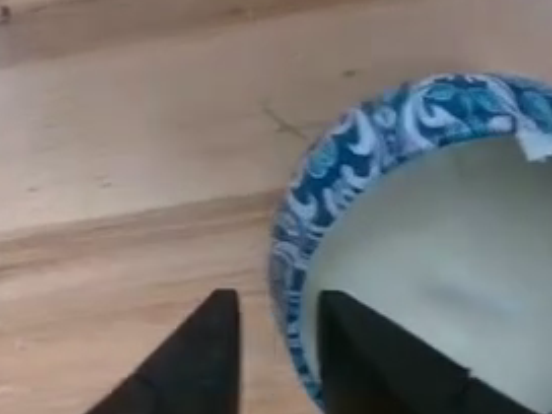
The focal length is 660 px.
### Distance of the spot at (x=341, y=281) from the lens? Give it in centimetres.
From the viewpoint of this photo, the spot at (x=341, y=281) is 10.3 cm away.

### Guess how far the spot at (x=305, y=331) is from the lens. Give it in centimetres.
The spot at (x=305, y=331) appears at a camera distance of 10.3 cm.

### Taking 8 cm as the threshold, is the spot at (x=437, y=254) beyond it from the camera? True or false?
True.

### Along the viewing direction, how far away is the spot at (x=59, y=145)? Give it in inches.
The spot at (x=59, y=145) has a depth from the camera of 5.0 in.

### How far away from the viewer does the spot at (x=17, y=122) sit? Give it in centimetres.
Measured from the camera, the spot at (x=17, y=122) is 12.5 cm away.

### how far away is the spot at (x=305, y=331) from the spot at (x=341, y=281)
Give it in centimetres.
A string stretched from the spot at (x=341, y=281) to the spot at (x=305, y=331) would measure 1.0 cm.

